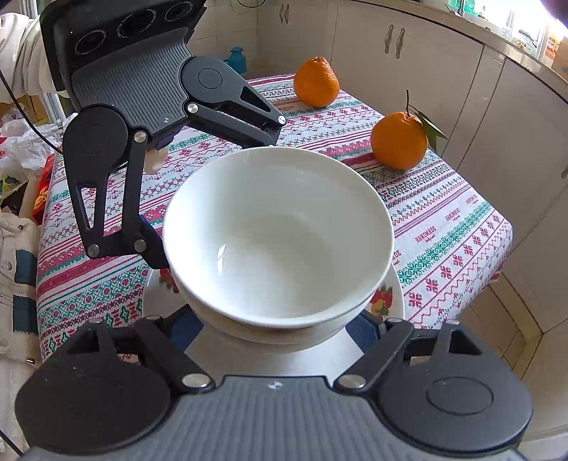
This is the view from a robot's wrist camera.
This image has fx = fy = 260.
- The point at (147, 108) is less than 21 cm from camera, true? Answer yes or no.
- yes
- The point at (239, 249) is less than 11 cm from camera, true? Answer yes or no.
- no
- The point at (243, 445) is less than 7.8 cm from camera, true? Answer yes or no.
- yes
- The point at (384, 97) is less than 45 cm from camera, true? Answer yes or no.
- no
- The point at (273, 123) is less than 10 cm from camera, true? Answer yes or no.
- no
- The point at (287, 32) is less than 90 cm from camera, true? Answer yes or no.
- no
